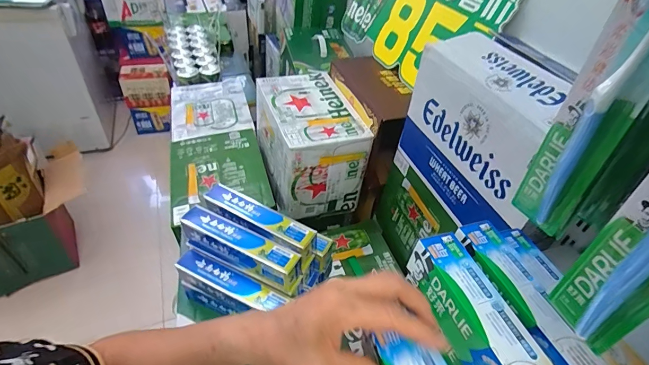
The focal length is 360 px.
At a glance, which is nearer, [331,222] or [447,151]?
[447,151]

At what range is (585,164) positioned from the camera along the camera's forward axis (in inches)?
9.57

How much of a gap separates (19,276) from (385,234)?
1724 millimetres

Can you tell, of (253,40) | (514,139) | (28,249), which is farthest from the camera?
(253,40)

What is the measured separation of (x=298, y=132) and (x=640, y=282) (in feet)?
1.92

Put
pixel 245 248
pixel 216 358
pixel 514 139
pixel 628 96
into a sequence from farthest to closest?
pixel 245 248 > pixel 514 139 > pixel 216 358 > pixel 628 96

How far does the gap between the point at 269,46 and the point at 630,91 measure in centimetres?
140.1

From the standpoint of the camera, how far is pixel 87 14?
7.514 feet

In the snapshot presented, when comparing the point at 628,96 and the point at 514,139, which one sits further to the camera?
the point at 514,139

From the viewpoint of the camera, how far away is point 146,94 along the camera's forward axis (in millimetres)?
2346

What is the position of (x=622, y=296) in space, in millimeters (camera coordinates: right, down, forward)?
(153, 59, 186)

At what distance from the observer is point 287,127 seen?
0.71 m

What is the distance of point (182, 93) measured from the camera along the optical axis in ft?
3.52

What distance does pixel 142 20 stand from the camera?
7.328ft

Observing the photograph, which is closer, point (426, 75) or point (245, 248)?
point (245, 248)

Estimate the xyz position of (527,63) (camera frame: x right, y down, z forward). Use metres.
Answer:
(0.274, -0.160, 0.488)

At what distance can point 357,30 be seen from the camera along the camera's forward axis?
987 mm

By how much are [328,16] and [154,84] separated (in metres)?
1.52

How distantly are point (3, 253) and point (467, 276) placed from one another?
6.279 ft

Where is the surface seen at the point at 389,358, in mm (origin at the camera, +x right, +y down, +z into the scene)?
(44, 119, 246)

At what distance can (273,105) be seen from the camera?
2.592 ft

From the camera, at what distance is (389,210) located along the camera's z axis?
2.566ft

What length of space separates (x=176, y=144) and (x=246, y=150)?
0.17 metres
